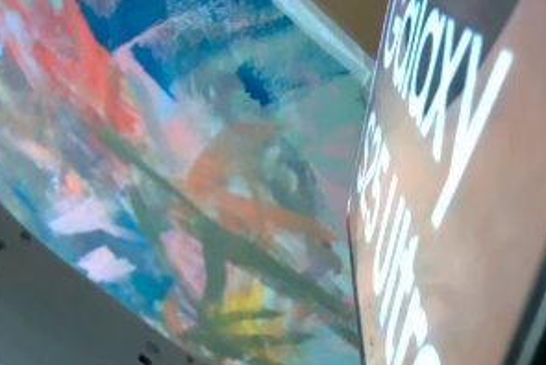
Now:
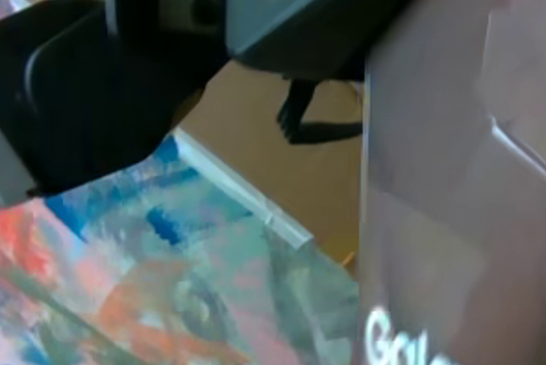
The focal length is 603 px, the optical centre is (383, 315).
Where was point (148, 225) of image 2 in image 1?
[239, 82]
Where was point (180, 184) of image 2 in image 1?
[273, 35]
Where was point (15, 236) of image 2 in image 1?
[106, 91]
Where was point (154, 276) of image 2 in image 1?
[243, 141]
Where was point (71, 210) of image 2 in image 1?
[160, 63]
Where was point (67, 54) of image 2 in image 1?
moved
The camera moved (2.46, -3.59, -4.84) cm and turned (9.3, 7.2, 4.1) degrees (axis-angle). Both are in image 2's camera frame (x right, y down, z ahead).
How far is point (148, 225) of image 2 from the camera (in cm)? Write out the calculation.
Same point in image 1: (239, 82)
Lens distortion: small
Corrected for the turn = (239, 82) rotated by (-9.3, -7.2, -4.1) degrees = (152, 195)
Disparity in y = 195 - 225 = -30 px
Pixels from centre = 195 - 315 = -120 px
Depth = (focal length × move down - pixels from centre × move ahead) / disparity = (603 × (-3.59) - (-120) × (-4.84)) / (-30) = (-2164.77 - 580.8) / (-30) = -2745.57 / (-30) = 91.5 cm
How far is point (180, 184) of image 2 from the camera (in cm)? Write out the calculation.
Same point in image 1: (273, 35)
Lens distortion: small
Corrected for the turn = (273, 35) rotated by (-9.3, -7.2, -4.1) degrees = (185, 150)
Disparity in y = 150 - 184 = -34 px
Pixels from centre = 150 - 315 = -165 px
Depth = (focal length × move down - pixels from centre × move ahead) / disparity = (603 × (-3.59) - (-165) × (-4.84)) / (-34) = (-2164.77 - 798.6) / (-34) = -2963.37 / (-34) = 87.2 cm
